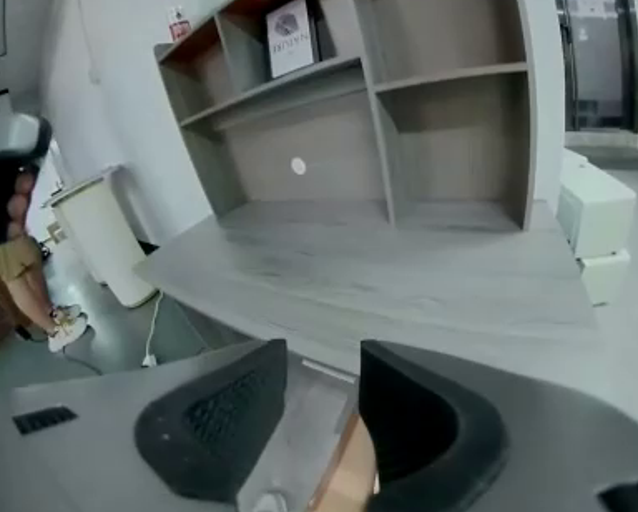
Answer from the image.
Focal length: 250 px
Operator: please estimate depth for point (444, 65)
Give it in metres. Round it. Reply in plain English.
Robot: Point (444, 65) lies at roughly 0.38 metres from the camera.
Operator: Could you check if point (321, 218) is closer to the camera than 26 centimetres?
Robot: Nope
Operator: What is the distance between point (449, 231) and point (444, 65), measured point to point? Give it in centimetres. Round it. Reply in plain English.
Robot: The real-world distance between point (449, 231) and point (444, 65) is approximately 33 centimetres.
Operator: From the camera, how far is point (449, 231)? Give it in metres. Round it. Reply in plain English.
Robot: The camera sees point (449, 231) at a depth of 0.44 metres.
